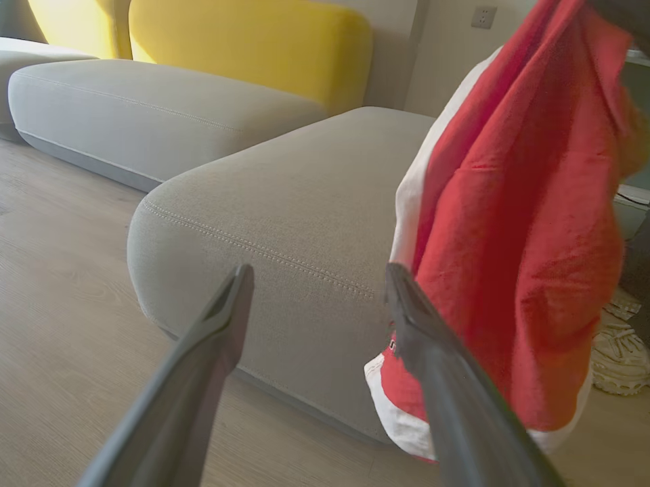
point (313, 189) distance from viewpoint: 53.3 centimetres
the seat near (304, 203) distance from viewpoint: 49.5 centimetres
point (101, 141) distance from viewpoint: 103.5 centimetres
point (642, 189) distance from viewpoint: 125.2 centimetres
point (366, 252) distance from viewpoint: 41.9 centimetres
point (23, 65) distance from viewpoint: 119.5 centimetres
